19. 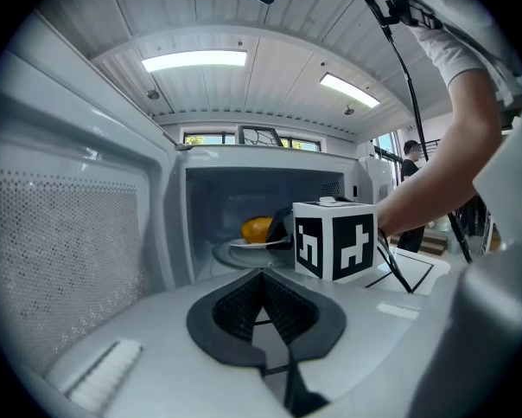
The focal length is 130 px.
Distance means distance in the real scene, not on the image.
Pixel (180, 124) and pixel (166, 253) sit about 3.279m from each other.
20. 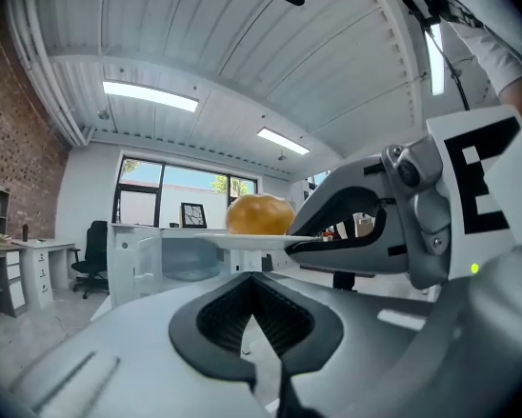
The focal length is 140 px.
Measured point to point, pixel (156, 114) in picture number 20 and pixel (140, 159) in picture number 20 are 1.227m apart.
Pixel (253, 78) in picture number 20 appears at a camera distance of 1.424m.
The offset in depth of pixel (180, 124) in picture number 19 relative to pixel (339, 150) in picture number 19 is -0.755m.
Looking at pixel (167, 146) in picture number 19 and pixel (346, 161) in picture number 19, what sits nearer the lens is pixel (167, 146) in picture number 19.
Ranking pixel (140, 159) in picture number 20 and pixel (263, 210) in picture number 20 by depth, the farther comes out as pixel (140, 159) in picture number 20.
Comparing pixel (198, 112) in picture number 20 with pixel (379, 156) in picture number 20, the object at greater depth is pixel (198, 112) in picture number 20.
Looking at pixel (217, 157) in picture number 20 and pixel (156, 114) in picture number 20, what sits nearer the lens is pixel (156, 114) in picture number 20.
